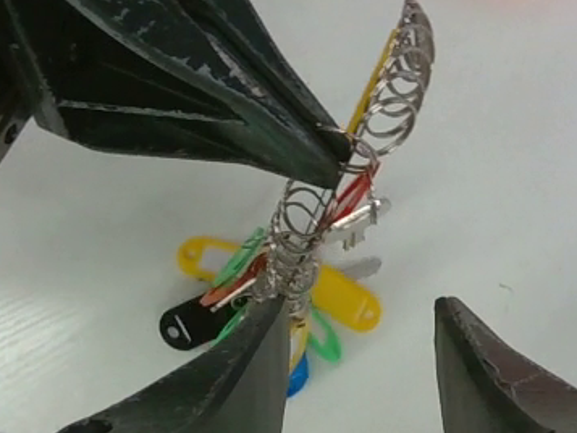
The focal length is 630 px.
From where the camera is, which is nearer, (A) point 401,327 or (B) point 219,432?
(B) point 219,432

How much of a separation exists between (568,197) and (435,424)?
0.171 meters

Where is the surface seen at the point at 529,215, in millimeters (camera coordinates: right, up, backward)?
(149, 1, -375)

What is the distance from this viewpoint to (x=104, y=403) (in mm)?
295

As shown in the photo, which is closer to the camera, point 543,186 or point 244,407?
point 244,407

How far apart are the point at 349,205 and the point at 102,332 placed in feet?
0.548

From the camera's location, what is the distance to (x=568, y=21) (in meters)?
0.436

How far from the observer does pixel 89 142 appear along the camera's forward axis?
18.9cm

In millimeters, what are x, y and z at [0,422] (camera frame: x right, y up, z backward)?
(-123, -89, -285)

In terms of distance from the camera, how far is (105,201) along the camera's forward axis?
0.325m

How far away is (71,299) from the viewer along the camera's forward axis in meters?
0.307

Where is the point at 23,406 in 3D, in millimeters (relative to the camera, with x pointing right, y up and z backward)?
(-115, -83, -288)

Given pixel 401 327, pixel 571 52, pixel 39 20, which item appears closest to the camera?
pixel 39 20

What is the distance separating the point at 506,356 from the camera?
0.100 m

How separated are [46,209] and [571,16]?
0.369 metres

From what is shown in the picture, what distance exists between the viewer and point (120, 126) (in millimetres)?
189

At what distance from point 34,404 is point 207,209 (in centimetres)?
12.0

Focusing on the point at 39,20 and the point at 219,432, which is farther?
the point at 39,20

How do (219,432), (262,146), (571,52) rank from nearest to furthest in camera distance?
(219,432) → (262,146) → (571,52)

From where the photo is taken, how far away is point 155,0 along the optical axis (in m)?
0.142

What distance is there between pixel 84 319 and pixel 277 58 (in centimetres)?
18.6

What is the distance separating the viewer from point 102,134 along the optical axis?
7.44 inches

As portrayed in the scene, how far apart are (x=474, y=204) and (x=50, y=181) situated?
0.231m
